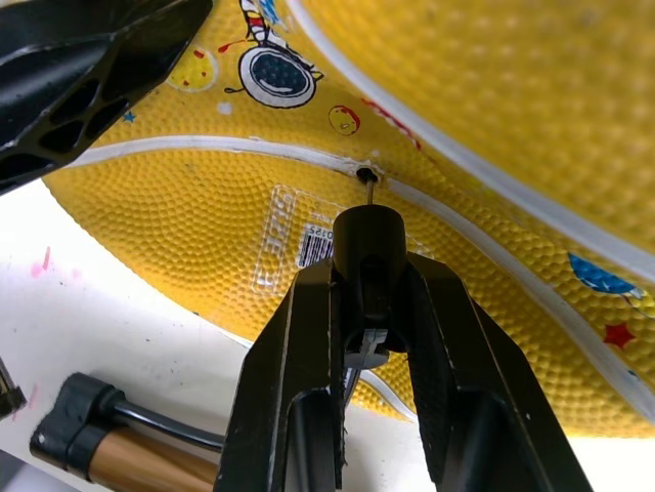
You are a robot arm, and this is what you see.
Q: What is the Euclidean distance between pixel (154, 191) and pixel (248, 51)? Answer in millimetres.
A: 50mm
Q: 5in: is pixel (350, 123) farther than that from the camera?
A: nope
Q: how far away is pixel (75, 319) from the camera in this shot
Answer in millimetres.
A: 243mm
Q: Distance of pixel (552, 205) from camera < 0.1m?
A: yep
